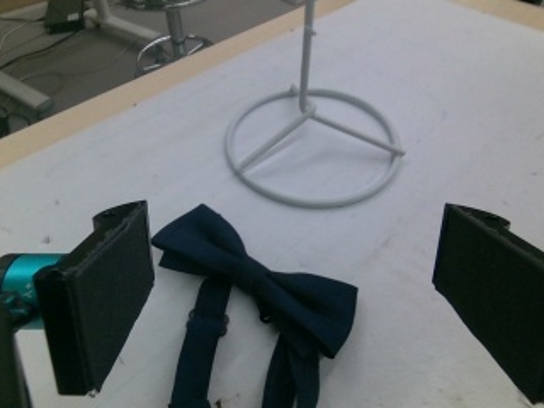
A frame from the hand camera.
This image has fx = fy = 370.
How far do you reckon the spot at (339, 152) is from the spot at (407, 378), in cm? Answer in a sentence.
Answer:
The straight-line distance between the spot at (339, 152) and the spot at (407, 378) is 17 centimeters.
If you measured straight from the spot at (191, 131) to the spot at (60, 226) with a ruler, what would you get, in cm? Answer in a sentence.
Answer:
A straight line from the spot at (191, 131) to the spot at (60, 226) would be 12 centimeters long.
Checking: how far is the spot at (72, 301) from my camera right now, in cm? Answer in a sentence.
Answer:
The picture puts the spot at (72, 301) at a depth of 6 centimeters.
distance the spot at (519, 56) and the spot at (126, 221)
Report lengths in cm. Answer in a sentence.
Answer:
The spot at (126, 221) lies at a distance from the spot at (519, 56) of about 44 centimeters.
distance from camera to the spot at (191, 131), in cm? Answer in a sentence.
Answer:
The picture puts the spot at (191, 131) at a depth of 31 centimeters.
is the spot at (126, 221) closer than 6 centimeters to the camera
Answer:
no
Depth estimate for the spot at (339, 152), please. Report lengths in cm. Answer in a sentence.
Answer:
The spot at (339, 152) sits 29 centimeters from the camera.
